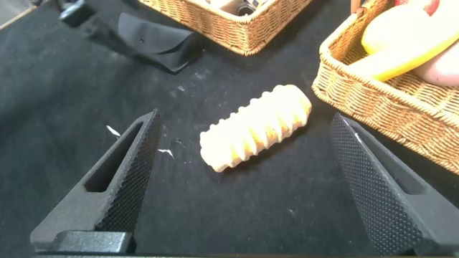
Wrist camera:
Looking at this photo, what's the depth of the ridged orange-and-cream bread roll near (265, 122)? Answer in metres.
About 0.273 m

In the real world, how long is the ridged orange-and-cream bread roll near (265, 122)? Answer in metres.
About 0.146 m

